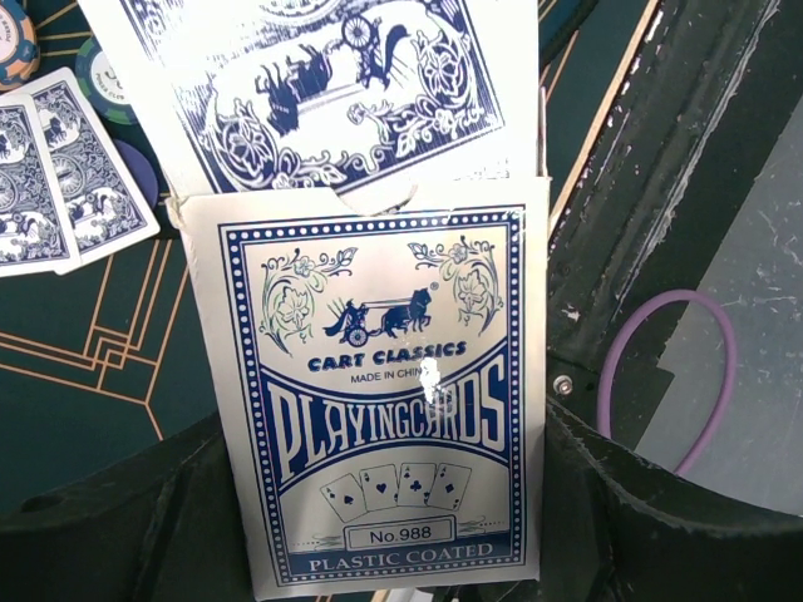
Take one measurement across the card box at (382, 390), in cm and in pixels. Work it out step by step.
Actual size ≈ 6.0 cm
Endpoints: (217, 399), (545, 382)
Size in pixels = sqrt((545 - 217)^2 + (399 - 382)^2) = 328 px
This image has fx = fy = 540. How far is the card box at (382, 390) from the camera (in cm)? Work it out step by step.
Depth = focal length * actual size / size in pixels = 540 * 6.0 / 328 = 9.9 cm
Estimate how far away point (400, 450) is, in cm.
10.2
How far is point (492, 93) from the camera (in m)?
0.085
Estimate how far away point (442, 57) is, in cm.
8.3
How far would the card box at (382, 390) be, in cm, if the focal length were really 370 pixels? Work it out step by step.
Depth = focal length * actual size / size in pixels = 370 * 6.0 / 328 = 6.8 cm
